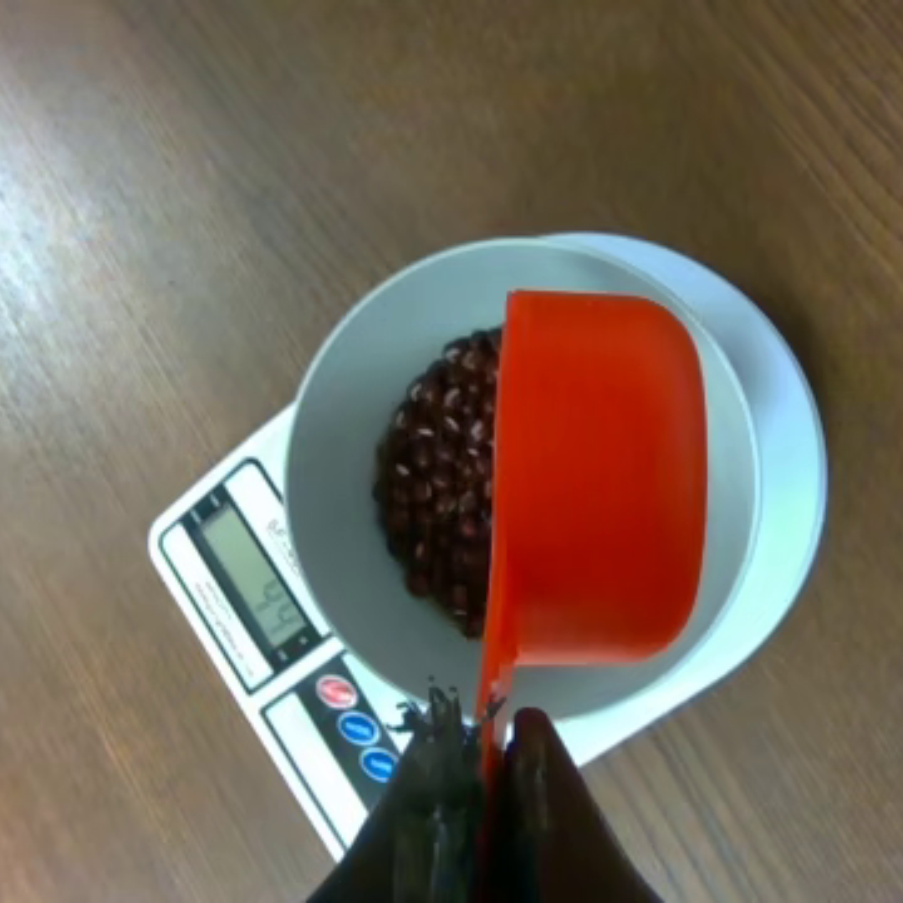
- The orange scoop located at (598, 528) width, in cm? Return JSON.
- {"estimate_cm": 2.7}
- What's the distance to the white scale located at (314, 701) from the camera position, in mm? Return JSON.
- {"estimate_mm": 284}
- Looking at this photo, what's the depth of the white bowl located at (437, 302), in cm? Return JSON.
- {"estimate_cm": 22.4}
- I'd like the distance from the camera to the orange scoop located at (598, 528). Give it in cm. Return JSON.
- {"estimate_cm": 9.7}
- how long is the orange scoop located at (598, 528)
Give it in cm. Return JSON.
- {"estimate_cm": 4.9}
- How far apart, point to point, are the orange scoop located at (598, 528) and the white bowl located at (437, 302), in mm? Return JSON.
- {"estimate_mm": 139}
